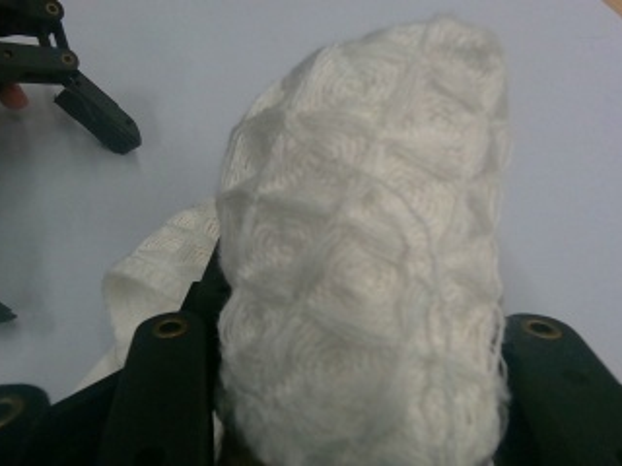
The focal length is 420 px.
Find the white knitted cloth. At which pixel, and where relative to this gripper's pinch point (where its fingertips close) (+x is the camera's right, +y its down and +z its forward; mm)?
(366, 282), offset (5, 1, -51)

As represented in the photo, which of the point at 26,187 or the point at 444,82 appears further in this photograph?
the point at 26,187

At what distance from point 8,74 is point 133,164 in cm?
6.4

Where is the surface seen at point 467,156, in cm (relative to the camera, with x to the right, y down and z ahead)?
(2.7, -1.3, 7.4)

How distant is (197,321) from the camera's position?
2.98 inches

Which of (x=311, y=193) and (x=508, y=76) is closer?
(x=311, y=193)

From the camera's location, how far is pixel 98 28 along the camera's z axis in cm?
25.9

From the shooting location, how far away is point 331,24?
0.281 meters

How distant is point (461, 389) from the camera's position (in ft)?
0.200

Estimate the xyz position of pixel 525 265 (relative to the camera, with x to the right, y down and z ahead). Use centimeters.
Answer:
(10.5, 1.6, 21.1)

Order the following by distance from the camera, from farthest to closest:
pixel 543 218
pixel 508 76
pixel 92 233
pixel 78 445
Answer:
pixel 508 76, pixel 543 218, pixel 92 233, pixel 78 445

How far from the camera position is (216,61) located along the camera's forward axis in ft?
0.836

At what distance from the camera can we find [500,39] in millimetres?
290

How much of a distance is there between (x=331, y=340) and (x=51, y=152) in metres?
0.213

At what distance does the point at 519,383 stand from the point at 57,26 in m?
0.221

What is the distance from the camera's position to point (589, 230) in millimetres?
225

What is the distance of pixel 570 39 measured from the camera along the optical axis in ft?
0.978

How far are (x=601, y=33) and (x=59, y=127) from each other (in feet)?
1.179
